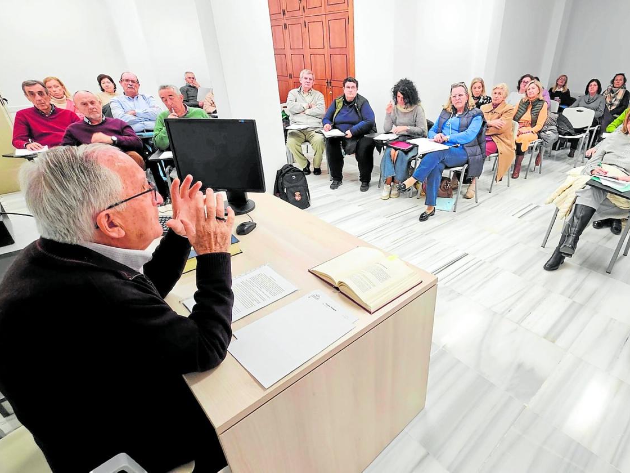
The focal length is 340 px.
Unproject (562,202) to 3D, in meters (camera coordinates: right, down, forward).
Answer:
(1.83, -0.25, 2.54)

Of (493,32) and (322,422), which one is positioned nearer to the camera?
(322,422)

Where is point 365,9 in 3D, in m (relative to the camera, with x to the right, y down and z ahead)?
(0.64, -2.89, 4.33)

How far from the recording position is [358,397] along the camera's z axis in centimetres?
112

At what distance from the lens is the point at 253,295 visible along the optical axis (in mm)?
1145

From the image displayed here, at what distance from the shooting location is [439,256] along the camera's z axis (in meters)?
2.77

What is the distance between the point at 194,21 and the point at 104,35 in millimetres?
1505

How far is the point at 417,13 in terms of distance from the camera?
427cm

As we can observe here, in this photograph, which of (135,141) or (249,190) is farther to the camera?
(135,141)

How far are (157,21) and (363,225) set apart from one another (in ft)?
18.5

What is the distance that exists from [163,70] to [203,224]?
671 centimetres

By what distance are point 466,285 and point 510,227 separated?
1.16m

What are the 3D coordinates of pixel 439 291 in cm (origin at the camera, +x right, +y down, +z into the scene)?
(85, 38, 235)

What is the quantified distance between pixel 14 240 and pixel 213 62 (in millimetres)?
2126

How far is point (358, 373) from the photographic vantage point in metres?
1.07

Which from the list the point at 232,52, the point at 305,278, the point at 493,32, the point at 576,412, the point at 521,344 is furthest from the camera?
the point at 493,32

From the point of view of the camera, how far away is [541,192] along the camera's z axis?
3.90 m

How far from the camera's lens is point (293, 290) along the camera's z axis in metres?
1.16

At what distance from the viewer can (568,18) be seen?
19.1 feet

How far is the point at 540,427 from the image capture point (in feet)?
4.91

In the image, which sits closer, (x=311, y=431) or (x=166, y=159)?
(x=311, y=431)

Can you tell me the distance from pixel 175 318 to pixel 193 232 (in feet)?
0.90

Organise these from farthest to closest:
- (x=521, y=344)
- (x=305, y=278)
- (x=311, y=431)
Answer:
(x=521, y=344) > (x=305, y=278) > (x=311, y=431)
